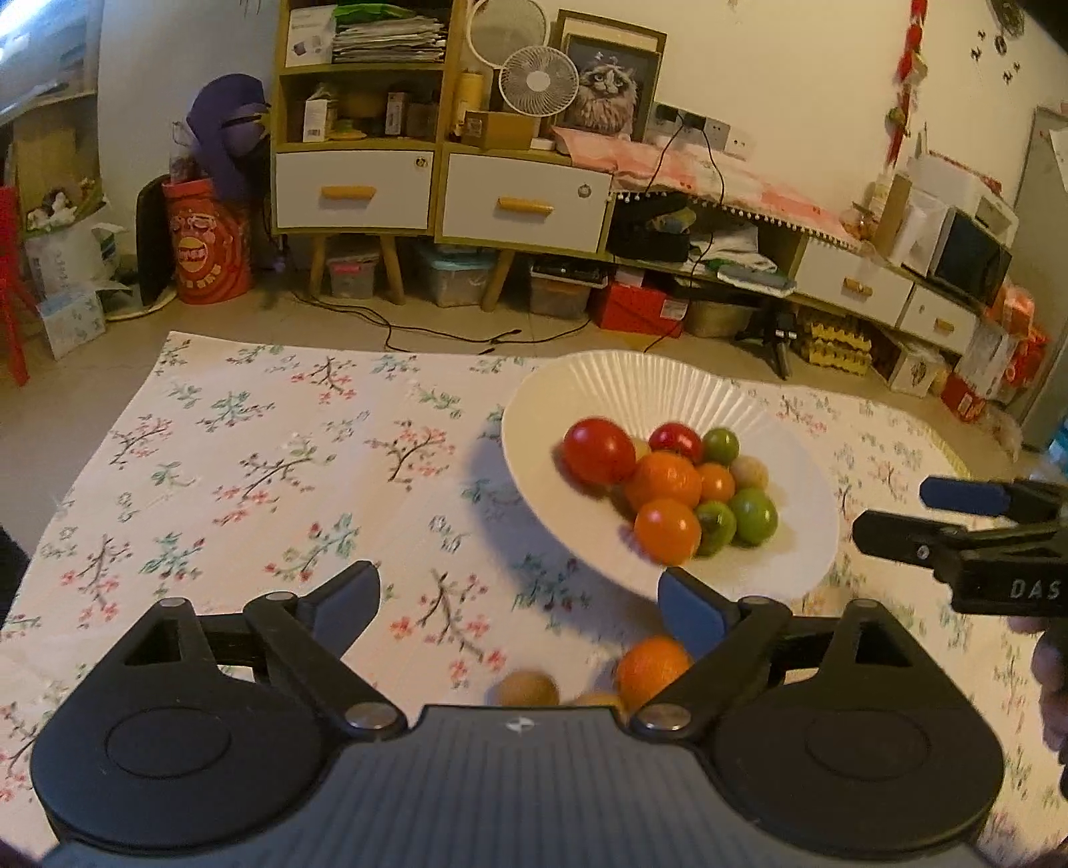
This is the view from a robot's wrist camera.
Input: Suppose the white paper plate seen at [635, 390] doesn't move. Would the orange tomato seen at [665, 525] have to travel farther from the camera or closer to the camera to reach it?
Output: farther
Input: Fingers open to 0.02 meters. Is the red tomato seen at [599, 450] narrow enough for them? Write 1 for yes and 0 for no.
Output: 0
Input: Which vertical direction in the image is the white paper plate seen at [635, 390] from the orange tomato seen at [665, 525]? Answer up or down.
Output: up
